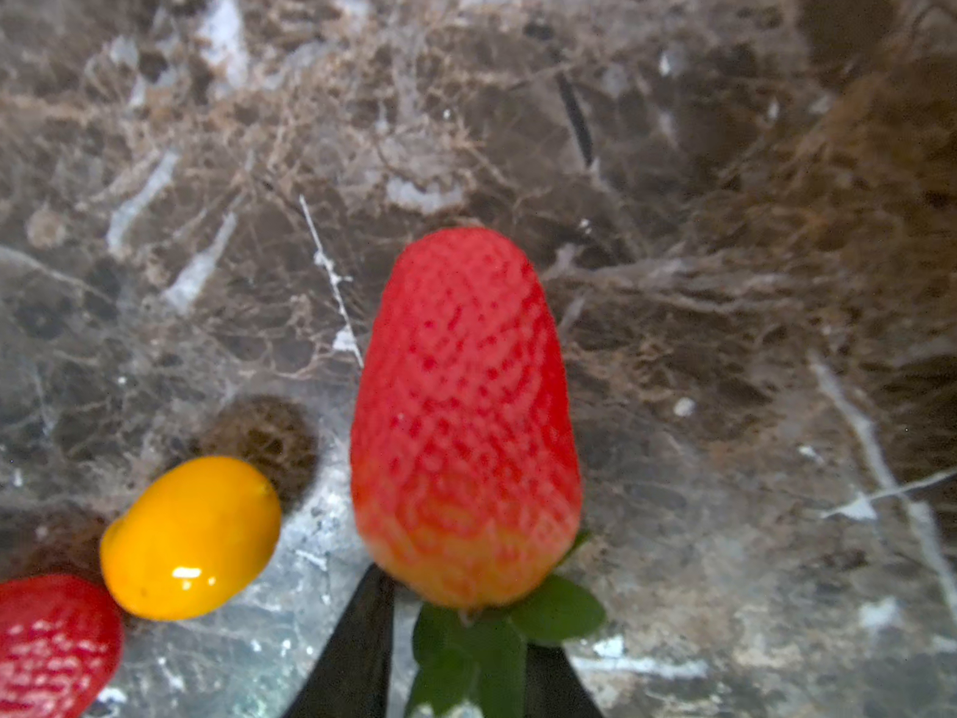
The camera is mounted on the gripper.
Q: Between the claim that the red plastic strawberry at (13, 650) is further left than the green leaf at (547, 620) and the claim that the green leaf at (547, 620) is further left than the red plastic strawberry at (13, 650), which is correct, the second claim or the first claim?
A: The first claim
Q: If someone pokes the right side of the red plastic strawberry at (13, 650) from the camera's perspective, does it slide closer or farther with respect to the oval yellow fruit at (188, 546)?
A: Farther
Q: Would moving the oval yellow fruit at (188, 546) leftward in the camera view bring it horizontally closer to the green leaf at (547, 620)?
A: No
